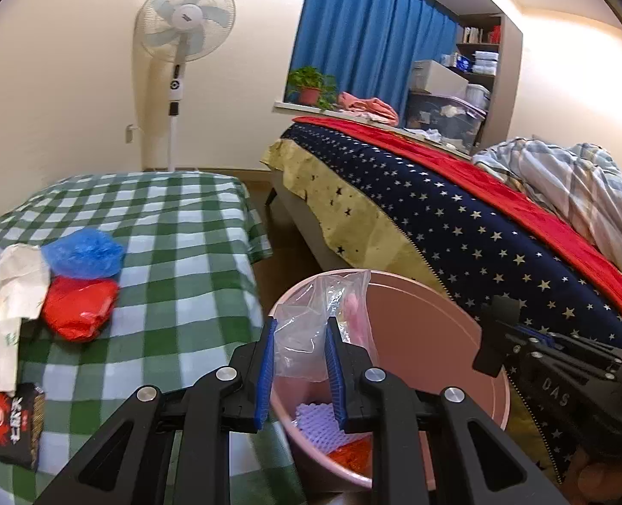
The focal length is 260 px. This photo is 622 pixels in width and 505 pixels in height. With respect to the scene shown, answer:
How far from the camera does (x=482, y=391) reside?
0.678 ft

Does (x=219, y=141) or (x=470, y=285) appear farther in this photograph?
(x=219, y=141)

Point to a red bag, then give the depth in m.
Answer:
(79, 309), 0.137 m

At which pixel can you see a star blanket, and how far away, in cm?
[473, 235], 26.7 cm

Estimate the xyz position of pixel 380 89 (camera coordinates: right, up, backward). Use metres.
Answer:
(0.638, 1.476, -2.002)

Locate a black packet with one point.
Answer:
(10, 420)

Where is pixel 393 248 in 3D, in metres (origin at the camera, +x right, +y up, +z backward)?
(0.123, 0.006, -0.381)

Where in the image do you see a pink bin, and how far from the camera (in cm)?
(422, 321), 30.5 cm

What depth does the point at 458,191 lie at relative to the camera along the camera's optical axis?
305mm

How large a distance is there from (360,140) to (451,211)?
0.32m

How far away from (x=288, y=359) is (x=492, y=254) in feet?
0.83

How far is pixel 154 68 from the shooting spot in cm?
96.3

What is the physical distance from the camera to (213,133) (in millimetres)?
1291

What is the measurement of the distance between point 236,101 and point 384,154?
3.792 ft

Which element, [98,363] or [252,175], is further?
[252,175]

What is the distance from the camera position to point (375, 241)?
42.2cm

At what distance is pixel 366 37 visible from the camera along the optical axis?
1683 millimetres

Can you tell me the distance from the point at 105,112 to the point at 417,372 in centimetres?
114.6

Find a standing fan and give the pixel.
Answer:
(182, 43)

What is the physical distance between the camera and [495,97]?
166.3cm

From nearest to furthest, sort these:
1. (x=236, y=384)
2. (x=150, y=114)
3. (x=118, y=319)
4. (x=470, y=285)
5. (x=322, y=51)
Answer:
1. (x=236, y=384)
2. (x=118, y=319)
3. (x=470, y=285)
4. (x=150, y=114)
5. (x=322, y=51)

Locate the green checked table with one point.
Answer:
[172, 235]

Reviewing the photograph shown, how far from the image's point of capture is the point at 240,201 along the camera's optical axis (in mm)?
390
